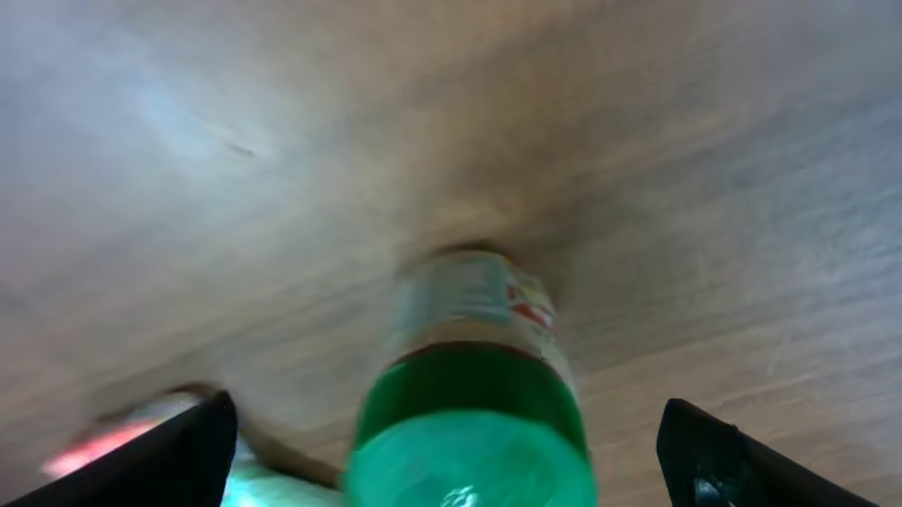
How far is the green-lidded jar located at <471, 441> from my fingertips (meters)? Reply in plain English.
Distance from the claw tips to the green-lidded jar located at <471, 441> is estimated at 0.014m.
